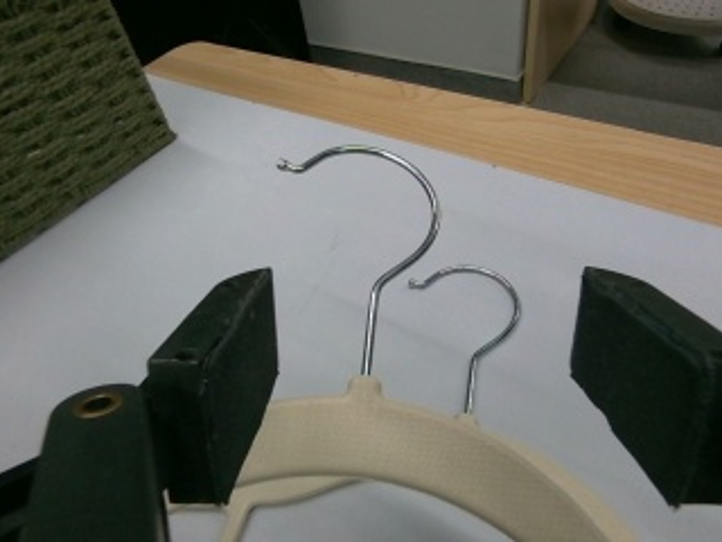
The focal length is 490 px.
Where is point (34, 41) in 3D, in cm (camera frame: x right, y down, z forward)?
(-17.6, -12.4, 27.2)

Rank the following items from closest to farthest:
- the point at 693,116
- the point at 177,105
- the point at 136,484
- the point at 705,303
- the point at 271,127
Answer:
the point at 136,484
the point at 705,303
the point at 271,127
the point at 177,105
the point at 693,116

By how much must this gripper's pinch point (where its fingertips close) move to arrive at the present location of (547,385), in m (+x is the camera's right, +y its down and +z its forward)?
(0.061, 0.039, 0.081)

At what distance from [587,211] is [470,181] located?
0.216 ft

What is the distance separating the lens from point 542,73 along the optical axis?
1.41 meters

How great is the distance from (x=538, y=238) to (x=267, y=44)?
1370mm

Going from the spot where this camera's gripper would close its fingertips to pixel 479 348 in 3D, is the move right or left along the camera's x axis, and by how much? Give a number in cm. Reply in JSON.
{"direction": "right", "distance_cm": 3.7}

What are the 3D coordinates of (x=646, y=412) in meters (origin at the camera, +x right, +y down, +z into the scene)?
(0.048, 0.023, 0.079)

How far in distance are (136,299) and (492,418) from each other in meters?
0.19

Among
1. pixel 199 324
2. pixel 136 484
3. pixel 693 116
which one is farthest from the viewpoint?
pixel 693 116

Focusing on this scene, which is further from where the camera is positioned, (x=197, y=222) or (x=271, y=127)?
(x=271, y=127)

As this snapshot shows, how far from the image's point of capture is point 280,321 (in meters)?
0.24

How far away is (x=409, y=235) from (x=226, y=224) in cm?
10.9

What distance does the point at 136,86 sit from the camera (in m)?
0.33

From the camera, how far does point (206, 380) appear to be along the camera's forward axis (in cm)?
6.6

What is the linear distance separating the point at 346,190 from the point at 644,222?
0.16 m

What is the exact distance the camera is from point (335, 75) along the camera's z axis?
17.00 inches

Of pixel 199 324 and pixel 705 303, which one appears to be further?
pixel 705 303

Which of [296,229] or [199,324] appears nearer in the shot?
[199,324]

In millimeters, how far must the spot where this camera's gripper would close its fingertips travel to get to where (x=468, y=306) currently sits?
119

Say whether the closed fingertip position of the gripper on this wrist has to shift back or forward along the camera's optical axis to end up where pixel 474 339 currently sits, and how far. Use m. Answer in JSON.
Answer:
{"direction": "forward", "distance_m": 0.100}

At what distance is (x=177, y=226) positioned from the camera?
11.70 inches

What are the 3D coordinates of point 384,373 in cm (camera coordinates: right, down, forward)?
(1.0, 4.4, 20.9)

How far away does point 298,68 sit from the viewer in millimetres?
451

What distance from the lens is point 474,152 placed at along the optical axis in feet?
1.08

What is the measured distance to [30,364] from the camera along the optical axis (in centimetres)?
24.5

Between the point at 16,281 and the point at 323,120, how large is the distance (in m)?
0.21
